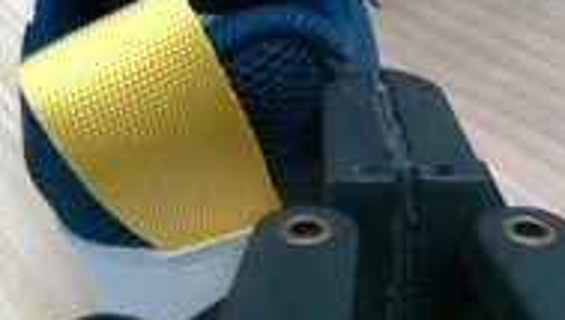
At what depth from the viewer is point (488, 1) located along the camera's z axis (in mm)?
232

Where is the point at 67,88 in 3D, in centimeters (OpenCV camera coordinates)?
(-3.1, -1.1, 9.5)

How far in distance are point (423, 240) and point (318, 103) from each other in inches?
1.40

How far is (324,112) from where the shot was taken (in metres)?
0.10

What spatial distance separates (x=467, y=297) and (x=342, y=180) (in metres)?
0.02

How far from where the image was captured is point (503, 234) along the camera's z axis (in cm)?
7.0

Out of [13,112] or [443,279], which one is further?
[13,112]

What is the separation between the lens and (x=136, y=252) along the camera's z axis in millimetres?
121

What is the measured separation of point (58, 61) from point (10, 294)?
0.402 feet

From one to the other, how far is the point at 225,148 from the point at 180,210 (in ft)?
0.05

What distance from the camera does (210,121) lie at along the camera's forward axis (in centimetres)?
9.7

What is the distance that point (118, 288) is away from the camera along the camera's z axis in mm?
130

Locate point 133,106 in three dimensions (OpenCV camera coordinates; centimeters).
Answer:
(-2.1, -0.8, 9.5)

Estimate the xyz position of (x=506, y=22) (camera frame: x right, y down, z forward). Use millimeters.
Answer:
(80, -49, 223)

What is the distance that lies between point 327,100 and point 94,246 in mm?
56

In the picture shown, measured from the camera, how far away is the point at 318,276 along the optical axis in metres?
0.07

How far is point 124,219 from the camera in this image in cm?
10.8

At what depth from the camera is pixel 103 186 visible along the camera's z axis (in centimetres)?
10.1

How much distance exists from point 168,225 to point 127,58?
0.03m
